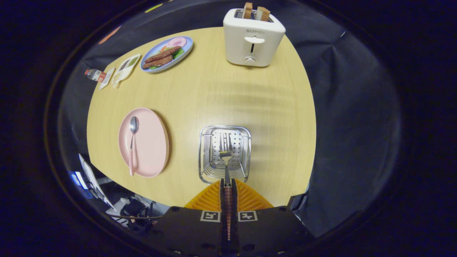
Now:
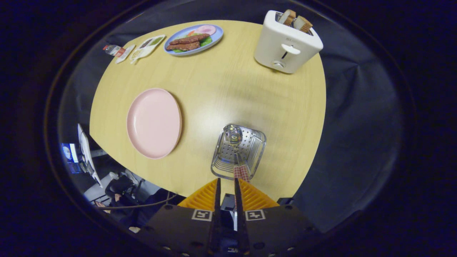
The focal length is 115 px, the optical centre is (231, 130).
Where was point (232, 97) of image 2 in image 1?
[212, 102]
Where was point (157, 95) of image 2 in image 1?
[141, 115]
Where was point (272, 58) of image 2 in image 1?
[242, 54]
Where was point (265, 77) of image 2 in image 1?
[241, 76]
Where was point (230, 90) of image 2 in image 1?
[208, 95]
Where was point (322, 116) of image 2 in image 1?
[311, 102]
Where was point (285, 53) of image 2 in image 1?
[252, 45]
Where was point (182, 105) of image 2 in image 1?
[166, 120]
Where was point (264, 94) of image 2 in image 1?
[243, 93]
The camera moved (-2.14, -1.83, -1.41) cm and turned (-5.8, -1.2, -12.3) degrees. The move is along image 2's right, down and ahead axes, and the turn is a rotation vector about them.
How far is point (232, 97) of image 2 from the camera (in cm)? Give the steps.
Match in image 1: (212, 102)
Lens distortion: too large to triangulate
Depth by eye: about 27.7 cm
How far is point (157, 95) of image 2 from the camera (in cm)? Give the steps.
Match in image 1: (141, 115)
Lens distortion: too large to triangulate
Depth by eye: about 26.1 cm
